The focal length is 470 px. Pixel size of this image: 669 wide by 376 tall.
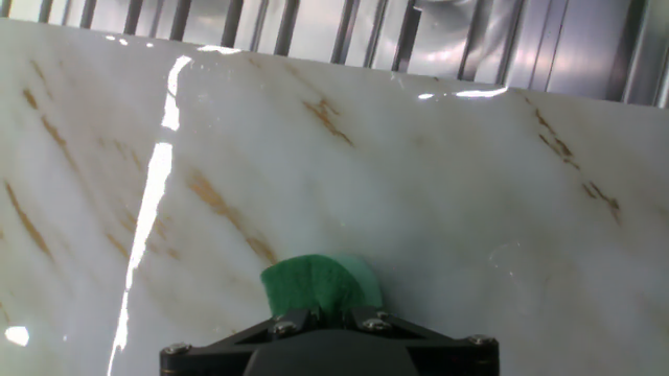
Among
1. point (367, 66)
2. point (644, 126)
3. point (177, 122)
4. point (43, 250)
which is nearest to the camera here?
point (644, 126)

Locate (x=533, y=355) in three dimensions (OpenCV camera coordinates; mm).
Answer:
(107, 94, 260)

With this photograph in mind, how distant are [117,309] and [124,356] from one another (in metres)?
0.033

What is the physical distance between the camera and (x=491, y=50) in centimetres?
27.6

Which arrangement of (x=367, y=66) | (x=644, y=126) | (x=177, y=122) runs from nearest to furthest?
(x=644, y=126), (x=367, y=66), (x=177, y=122)

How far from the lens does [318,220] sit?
0.969 ft

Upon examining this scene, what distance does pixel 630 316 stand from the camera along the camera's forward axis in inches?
9.78

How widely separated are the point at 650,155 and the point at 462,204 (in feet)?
0.326

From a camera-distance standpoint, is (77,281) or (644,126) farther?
(77,281)

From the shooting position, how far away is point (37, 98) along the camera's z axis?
358 millimetres

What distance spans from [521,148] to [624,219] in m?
0.064

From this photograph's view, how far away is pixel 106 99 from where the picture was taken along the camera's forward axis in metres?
0.341

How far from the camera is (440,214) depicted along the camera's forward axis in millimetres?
276

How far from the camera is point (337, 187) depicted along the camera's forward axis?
293 millimetres

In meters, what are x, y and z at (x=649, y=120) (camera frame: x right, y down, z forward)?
(0.165, -0.033, 0.251)

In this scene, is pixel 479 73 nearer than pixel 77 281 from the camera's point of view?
Yes

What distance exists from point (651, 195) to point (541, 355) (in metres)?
0.103

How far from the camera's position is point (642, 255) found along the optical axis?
24.8cm

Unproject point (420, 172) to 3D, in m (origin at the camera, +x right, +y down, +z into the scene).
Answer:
(0.049, -0.006, 0.280)

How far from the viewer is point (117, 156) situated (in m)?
0.337

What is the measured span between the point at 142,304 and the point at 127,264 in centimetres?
3.0

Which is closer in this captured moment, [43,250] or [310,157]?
[310,157]

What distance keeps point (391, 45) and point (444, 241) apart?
124mm
